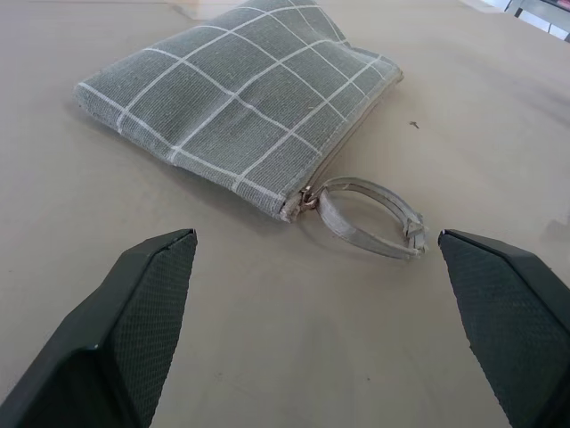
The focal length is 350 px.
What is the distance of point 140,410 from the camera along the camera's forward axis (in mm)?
65

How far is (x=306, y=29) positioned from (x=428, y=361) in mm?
234

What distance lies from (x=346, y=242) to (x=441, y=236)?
66mm

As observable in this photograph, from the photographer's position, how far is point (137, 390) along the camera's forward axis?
0.212ft

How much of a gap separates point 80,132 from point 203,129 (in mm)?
61

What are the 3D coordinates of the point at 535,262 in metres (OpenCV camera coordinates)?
(0.052, 0.010, 0.073)

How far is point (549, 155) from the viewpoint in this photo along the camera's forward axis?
27.2 cm

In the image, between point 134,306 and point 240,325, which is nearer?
point 134,306

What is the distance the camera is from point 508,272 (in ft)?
0.23

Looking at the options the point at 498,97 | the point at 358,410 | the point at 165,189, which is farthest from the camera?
the point at 498,97

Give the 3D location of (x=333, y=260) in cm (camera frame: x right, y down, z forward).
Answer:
(2.1, 2.0, 15.3)

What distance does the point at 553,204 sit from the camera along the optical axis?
22.5cm

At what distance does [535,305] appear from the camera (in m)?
0.06

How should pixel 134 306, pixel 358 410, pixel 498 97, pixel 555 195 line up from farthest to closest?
pixel 498 97
pixel 555 195
pixel 358 410
pixel 134 306

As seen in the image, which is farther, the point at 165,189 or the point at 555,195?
the point at 555,195

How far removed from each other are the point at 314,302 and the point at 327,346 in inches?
0.69

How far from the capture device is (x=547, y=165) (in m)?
0.26

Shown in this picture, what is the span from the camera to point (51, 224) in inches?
5.28

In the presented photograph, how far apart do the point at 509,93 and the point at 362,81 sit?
0.671 feet

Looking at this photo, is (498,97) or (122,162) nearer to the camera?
(122,162)

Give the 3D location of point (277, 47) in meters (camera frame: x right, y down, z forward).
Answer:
(-0.005, -0.104, 0.219)

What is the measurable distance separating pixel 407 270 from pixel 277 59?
0.14 m

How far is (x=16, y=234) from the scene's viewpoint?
128mm
